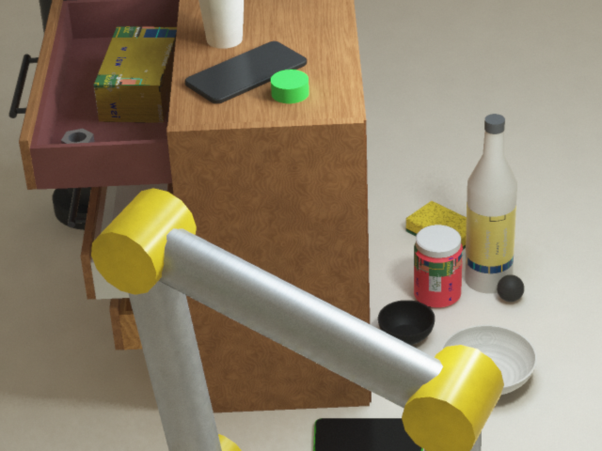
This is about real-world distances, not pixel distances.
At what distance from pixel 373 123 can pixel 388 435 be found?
833 mm

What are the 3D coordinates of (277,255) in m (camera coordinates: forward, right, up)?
(2.042, -0.032, -0.040)

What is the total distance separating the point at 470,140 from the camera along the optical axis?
276.3cm

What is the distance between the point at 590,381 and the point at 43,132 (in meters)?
0.87

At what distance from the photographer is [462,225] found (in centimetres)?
250.6

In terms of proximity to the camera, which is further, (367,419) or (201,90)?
(367,419)

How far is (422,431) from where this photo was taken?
164.1 cm

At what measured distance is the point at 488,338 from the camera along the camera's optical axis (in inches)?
89.79

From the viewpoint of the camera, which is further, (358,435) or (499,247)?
(499,247)

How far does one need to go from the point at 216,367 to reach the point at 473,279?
1.560 feet

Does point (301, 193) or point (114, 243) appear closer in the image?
point (114, 243)

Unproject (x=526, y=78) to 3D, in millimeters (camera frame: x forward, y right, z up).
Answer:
(2931, 433, 283)

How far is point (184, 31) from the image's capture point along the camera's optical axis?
84.06 inches

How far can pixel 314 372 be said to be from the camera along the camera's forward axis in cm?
216.7

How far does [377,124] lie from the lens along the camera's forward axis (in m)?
2.82

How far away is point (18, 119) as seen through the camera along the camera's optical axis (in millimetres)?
2886

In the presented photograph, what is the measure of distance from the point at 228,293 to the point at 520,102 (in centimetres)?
132.1

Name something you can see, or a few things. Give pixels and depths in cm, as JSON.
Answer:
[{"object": "box", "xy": [136, 75], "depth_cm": 210.1}, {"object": "phone", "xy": [244, 71], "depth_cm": 202.2}]
